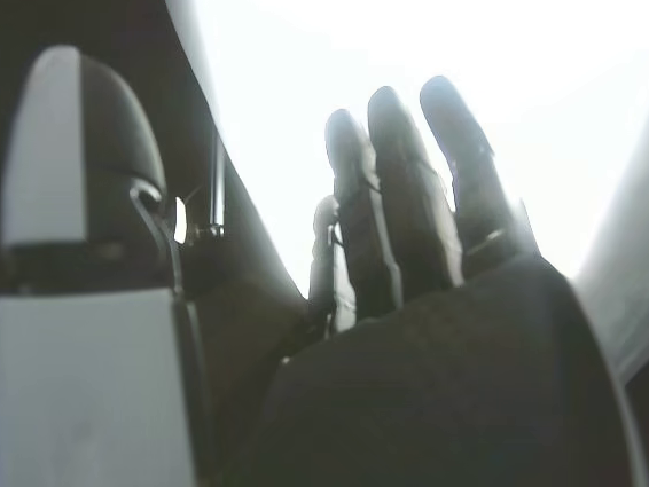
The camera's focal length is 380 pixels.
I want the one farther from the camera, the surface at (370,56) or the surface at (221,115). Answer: The surface at (221,115).
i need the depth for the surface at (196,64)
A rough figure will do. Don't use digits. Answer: Sixty-five centimetres.
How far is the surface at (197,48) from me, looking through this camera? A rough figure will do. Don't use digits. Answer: Sixty-four centimetres.
